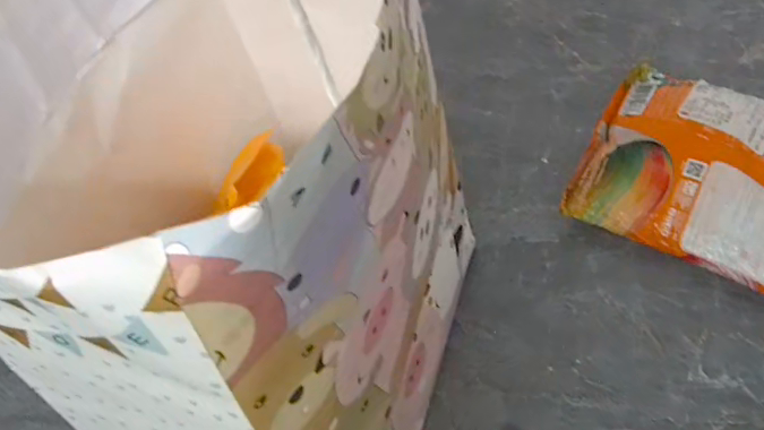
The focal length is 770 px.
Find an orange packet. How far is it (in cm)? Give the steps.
Position in the image: (720, 177)
Endpoints: (692, 262), (742, 94)
Span in the image = √((742 − 692)² + (262 − 94)²) = 175 px
Actual span ≈ 11.2 cm
Depth = focal length × actual span ÷ span in the image = 770 × 11.2 ÷ 175 = 49.3 cm
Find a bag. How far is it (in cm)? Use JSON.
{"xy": [230, 346], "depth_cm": 22.8}
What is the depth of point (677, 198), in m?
0.458
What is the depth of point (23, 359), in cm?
28.2
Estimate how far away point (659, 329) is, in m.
0.438
